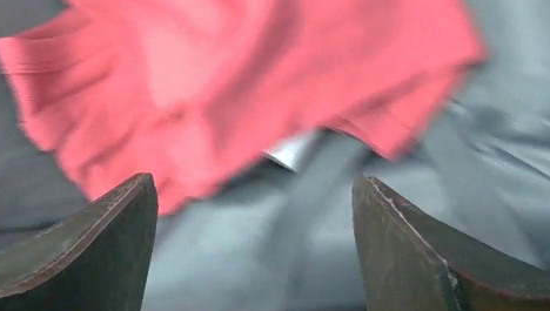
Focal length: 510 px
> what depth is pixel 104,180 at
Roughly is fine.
Approximately 31 centimetres
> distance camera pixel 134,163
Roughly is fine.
Approximately 31 centimetres
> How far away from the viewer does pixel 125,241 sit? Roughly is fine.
Approximately 11 centimetres
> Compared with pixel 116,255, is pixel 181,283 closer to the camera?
No
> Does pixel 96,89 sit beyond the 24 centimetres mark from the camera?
Yes
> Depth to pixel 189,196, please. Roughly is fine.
Approximately 30 centimetres
